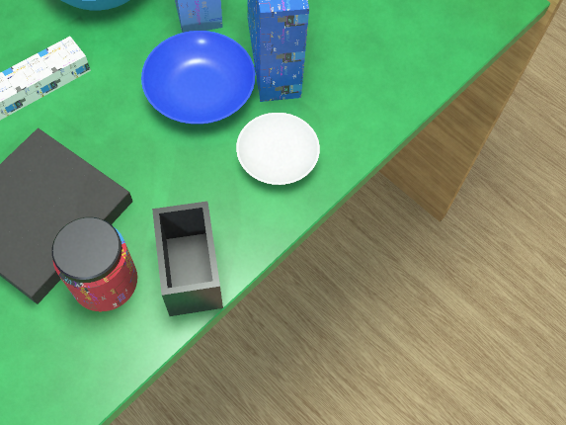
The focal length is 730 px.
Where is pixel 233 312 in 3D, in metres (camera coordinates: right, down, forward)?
(-0.122, 0.247, 1.792)

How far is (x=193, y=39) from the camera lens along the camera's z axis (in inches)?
42.56

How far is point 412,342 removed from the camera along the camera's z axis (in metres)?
1.773

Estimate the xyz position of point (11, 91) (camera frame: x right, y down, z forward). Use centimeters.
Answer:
(-37.8, -16.8, 102.0)

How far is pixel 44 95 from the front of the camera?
3.479ft

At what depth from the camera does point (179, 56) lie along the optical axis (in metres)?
1.083

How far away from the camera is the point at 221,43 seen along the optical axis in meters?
1.081

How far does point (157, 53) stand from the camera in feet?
3.492

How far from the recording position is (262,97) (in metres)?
1.058

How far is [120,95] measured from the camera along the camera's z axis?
1066 millimetres

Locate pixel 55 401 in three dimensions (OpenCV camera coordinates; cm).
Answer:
(-27.2, 22.7, 87.6)

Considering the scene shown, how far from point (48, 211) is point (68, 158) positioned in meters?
0.080

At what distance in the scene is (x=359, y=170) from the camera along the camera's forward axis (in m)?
1.025
